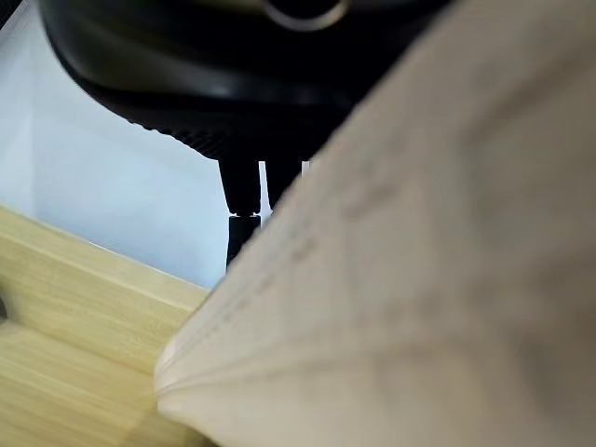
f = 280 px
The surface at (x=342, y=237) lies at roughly 6.0 cm from the camera.
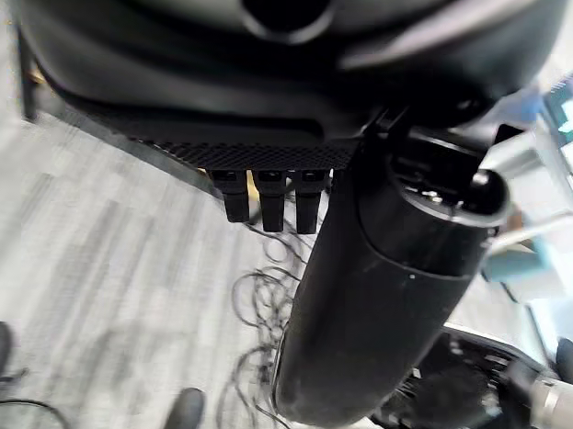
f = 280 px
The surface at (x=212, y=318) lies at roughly 74.0 cm from the camera.
